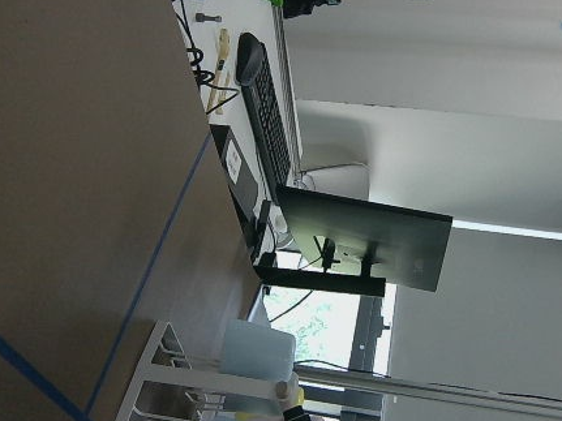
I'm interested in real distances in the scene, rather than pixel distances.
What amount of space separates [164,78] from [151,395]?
37.4cm

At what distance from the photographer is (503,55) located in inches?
96.07

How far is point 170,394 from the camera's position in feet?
2.62

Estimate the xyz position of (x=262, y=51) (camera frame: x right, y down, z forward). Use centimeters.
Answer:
(-3.8, -33.0, 125.2)

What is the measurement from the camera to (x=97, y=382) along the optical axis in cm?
62.2

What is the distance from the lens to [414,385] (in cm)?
135.2

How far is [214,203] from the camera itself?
885 mm

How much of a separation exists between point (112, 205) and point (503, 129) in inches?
80.71

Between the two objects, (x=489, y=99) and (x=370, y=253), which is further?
(x=489, y=99)

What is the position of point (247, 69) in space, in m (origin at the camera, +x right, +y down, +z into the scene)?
(-0.068, -0.282, 1.215)

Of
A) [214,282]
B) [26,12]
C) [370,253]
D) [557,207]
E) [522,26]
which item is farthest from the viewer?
[557,207]

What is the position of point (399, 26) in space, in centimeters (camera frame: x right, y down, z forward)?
(49.8, -77.4, 249.6)

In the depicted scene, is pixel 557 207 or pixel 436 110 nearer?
pixel 436 110

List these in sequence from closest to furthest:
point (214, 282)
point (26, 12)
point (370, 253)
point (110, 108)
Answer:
point (26, 12) < point (110, 108) < point (214, 282) < point (370, 253)

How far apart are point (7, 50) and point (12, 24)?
1.9cm

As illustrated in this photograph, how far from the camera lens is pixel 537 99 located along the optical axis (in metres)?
2.30

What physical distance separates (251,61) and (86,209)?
0.72 meters

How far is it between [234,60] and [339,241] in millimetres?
418

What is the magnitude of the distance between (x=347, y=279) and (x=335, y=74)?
1.45 metres

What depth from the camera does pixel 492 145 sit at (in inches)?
95.46

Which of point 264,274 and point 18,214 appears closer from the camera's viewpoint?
point 18,214

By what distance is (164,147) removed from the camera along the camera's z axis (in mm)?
709

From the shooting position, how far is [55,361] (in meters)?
0.55
